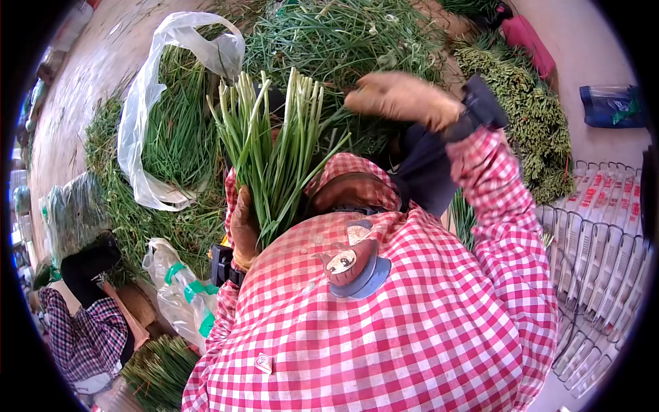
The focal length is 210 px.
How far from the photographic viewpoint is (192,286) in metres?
0.57

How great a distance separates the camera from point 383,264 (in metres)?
0.20

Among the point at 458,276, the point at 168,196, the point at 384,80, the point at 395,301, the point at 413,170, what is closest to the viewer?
the point at 395,301

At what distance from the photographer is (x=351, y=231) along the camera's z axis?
23.1 cm

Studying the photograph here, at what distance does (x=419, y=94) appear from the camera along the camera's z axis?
0.20 m

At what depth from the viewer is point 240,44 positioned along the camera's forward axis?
1.360ft

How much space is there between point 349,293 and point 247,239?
18.3 cm

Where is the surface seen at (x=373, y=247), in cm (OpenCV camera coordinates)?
(3.9, 4.9, 20.9)

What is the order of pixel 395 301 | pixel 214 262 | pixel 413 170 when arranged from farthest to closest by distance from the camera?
pixel 413 170 > pixel 214 262 > pixel 395 301

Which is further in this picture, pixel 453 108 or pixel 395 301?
pixel 453 108

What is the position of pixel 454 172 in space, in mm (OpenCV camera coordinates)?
(161, -36, 252)

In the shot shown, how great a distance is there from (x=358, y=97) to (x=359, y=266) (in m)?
0.19

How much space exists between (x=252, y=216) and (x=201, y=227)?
56.9 cm

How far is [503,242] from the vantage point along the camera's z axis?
18.1 centimetres

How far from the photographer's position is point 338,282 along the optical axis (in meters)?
0.17

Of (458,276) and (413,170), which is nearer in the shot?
(458,276)

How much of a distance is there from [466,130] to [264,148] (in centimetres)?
25.6

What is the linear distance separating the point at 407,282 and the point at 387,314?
3.5 centimetres

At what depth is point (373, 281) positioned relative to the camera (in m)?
0.18

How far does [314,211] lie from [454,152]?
0.21 m

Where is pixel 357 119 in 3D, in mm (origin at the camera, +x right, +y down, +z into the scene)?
(56, -194, 494)

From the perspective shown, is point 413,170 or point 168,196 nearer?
point 413,170

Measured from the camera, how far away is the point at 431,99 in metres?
0.20
